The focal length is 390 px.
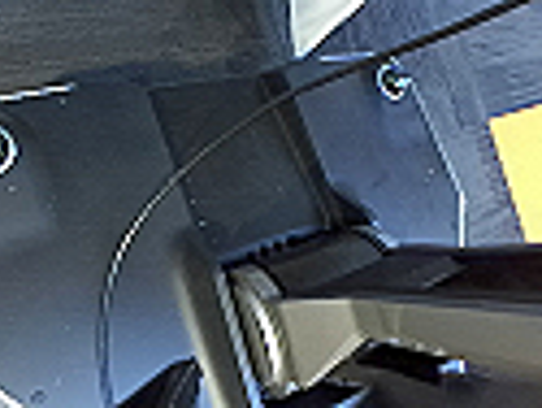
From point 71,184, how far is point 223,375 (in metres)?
0.25

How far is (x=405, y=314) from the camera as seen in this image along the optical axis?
9.04 inches

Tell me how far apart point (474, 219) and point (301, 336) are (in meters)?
0.92

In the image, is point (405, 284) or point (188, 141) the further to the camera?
point (188, 141)

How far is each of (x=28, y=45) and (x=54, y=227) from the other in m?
0.45

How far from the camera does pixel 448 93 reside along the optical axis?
1.10 m

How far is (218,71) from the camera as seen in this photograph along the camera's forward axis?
0.81 metres

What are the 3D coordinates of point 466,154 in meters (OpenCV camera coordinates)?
(0.530, -0.135, 1.097)

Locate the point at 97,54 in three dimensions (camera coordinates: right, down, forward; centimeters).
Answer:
(-31.6, -27.2, 69.5)

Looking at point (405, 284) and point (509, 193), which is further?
point (509, 193)

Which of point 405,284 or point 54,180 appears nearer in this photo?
point 405,284

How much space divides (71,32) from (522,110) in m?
1.24

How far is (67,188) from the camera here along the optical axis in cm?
38.3

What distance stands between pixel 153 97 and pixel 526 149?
1141 mm

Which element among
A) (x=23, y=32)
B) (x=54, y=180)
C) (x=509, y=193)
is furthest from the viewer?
(x=509, y=193)

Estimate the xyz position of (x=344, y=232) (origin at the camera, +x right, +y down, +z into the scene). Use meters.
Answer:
(0.084, 0.033, 0.453)

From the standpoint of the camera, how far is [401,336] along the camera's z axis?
0.24 m

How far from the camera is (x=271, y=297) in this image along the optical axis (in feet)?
1.14

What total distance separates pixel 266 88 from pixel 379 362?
416mm

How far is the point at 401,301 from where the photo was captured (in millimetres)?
232

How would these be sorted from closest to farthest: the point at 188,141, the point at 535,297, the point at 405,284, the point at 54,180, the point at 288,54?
the point at 535,297 → the point at 405,284 → the point at 54,180 → the point at 188,141 → the point at 288,54

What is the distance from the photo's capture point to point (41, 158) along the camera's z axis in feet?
1.24

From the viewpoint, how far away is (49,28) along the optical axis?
2.167ft
